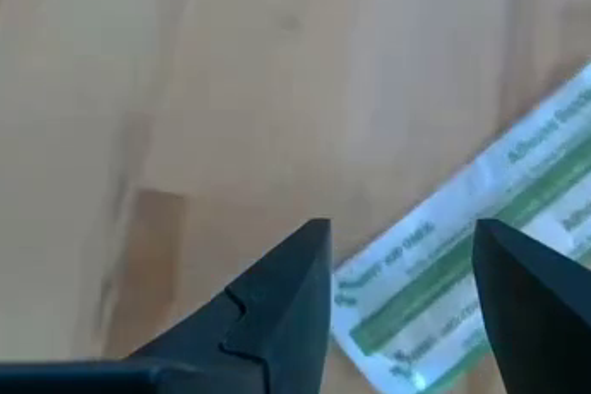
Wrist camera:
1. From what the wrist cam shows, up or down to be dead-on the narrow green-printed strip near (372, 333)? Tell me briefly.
Down, in the camera frame.
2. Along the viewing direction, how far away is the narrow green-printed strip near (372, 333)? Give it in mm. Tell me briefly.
Close to 126 millimetres.
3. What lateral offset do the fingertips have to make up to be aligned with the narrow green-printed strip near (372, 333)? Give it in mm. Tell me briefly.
7 millimetres to the left or so.
